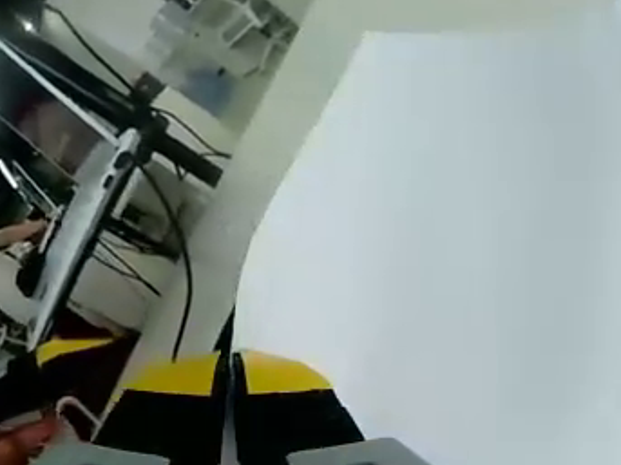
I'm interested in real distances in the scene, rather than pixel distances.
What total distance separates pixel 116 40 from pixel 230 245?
409.6 cm

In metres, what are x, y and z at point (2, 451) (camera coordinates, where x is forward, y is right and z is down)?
(0.140, -0.163, 0.137)

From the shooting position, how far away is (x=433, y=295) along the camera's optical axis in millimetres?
178

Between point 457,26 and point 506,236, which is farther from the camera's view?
point 457,26

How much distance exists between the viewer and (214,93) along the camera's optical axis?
367.3 cm

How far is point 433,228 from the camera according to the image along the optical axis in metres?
0.198

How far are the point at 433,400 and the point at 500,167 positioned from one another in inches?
4.57

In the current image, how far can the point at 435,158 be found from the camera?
219mm

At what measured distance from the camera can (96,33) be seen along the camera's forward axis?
323.0 cm

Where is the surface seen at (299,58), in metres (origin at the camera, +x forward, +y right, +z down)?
(0.509, -0.008, -0.246)

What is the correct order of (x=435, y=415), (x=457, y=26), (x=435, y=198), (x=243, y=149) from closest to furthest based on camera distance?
(x=435, y=415)
(x=435, y=198)
(x=457, y=26)
(x=243, y=149)

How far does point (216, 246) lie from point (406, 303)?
0.830ft

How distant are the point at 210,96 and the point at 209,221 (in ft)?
11.853

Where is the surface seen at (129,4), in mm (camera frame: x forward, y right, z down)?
(3384, -1930, -2572)

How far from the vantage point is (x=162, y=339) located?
37.7 cm

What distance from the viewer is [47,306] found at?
12.71 inches

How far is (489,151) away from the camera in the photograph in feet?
0.622

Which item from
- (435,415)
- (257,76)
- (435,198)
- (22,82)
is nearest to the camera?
(435,415)

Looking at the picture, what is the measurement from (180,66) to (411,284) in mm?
4125

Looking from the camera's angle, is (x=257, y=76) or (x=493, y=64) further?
(x=257, y=76)

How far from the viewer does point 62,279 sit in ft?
1.072

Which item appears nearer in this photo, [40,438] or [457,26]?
[40,438]

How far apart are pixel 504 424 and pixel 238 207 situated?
339mm
